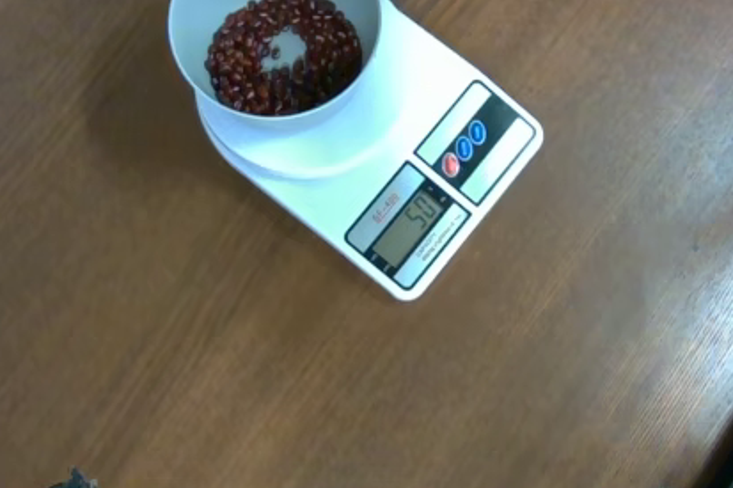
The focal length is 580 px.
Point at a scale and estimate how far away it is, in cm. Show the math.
Pixel: (393, 174)
Edges: (294, 216), (434, 40)
Apparent size = sqrt((434 - 294)^2 + (216 - 40)^2) = 225 px
Physical size ≈ 15.3 cm
Depth = focal length * physical size / apparent size = 580 * 15.3 / 225 = 39.4 cm
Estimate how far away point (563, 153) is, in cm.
40.2
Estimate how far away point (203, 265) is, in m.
0.39
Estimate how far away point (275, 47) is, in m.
0.36
